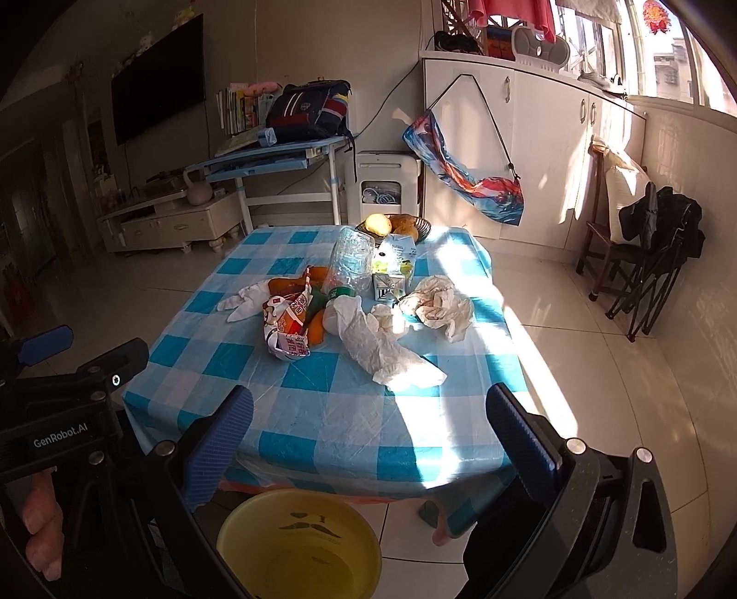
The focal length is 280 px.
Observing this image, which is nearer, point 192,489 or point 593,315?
point 192,489

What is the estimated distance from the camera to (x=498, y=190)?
1.083m

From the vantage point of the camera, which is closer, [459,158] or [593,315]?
[593,315]

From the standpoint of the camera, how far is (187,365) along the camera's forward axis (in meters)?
0.302

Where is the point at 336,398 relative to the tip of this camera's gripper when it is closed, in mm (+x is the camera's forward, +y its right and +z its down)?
(139, -34, 51)

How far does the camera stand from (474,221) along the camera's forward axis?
1.258 m

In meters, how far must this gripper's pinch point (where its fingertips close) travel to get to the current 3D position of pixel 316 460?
0.136

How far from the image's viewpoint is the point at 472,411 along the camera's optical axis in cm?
24.1

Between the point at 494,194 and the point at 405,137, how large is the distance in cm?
46.3

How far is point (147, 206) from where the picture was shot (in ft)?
4.637

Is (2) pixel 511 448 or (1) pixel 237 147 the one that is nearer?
(2) pixel 511 448

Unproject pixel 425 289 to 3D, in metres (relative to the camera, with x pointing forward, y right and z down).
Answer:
(0.362, 0.073, -0.026)

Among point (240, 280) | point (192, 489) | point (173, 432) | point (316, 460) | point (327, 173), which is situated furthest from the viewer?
point (327, 173)

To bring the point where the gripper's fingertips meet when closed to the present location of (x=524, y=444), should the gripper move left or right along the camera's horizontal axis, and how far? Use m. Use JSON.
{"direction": "right", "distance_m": 0.049}

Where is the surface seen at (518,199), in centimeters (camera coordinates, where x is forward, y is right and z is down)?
(108.4, 67.4, -49.7)

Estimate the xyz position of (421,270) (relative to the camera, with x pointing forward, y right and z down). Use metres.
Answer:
(0.447, 0.084, -0.062)

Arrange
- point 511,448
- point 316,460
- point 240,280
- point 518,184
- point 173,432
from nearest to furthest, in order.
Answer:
point 511,448 < point 316,460 < point 173,432 < point 240,280 < point 518,184

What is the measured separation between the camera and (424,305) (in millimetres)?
335

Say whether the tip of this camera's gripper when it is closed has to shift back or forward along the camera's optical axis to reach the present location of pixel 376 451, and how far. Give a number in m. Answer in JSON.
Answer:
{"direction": "forward", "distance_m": 0.090}

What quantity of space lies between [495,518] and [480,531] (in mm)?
37

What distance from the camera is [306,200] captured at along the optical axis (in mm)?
1390

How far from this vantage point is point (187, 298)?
1.189m

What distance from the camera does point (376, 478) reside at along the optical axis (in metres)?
0.224

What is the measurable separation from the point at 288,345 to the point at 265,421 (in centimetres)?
8.1

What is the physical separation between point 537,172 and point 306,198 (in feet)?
3.852

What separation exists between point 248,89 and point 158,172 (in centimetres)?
113.5

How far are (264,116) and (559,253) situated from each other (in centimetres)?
175.7
